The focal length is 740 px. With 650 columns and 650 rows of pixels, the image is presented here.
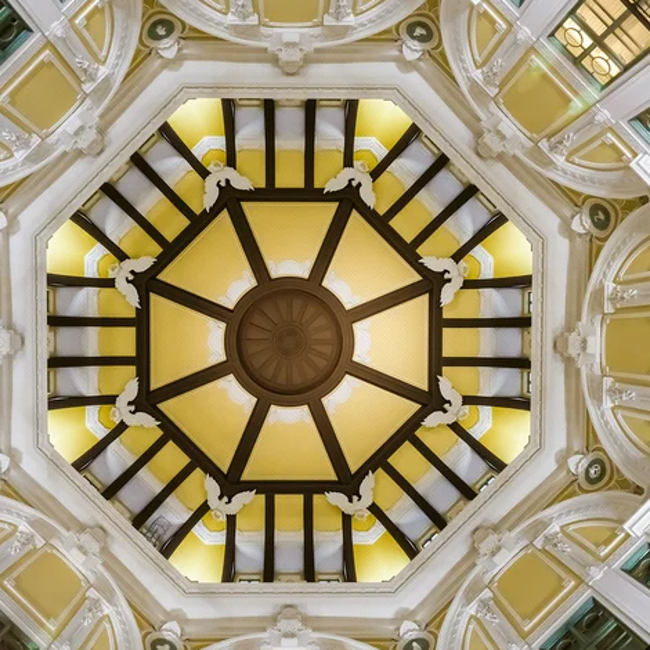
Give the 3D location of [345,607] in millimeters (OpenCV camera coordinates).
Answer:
(437, 6178, 16098)

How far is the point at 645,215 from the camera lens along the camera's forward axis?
14333 mm

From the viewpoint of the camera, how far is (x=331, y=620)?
1597 cm

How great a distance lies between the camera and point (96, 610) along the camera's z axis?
15.0 meters

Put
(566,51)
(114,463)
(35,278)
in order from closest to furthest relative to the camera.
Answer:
1. (566,51)
2. (35,278)
3. (114,463)

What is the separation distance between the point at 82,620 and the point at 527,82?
13.4 meters

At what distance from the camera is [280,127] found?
57.8 feet

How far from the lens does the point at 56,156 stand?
577 inches

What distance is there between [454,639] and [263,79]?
12027 millimetres

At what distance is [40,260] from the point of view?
50.2 feet

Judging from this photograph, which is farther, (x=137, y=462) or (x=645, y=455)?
(x=137, y=462)

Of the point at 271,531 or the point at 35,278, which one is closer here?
the point at 35,278

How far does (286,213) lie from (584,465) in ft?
31.2

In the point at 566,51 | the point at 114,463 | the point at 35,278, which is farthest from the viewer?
the point at 114,463

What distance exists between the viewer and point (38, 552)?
583 inches

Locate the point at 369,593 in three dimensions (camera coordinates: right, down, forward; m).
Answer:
(0.98, 5.86, 16.09)

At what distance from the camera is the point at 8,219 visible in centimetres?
1476

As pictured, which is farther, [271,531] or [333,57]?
[271,531]

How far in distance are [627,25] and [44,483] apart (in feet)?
45.3

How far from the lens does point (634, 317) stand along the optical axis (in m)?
14.4

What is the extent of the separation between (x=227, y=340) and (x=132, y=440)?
369cm

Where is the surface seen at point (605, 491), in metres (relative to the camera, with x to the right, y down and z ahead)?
(5.72, 3.41, 15.39)

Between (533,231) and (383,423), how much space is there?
7.07m
